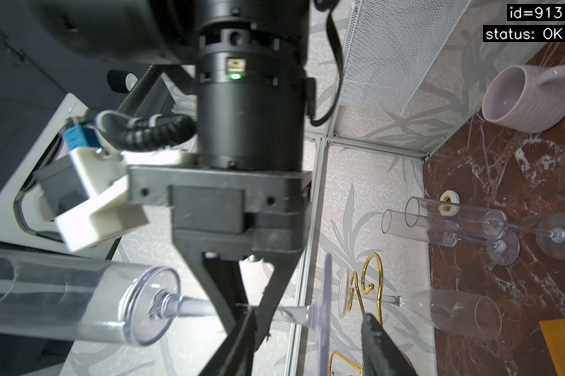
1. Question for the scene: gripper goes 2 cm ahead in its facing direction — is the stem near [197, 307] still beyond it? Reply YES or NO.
YES
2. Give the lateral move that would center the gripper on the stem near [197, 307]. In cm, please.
left: 6.9
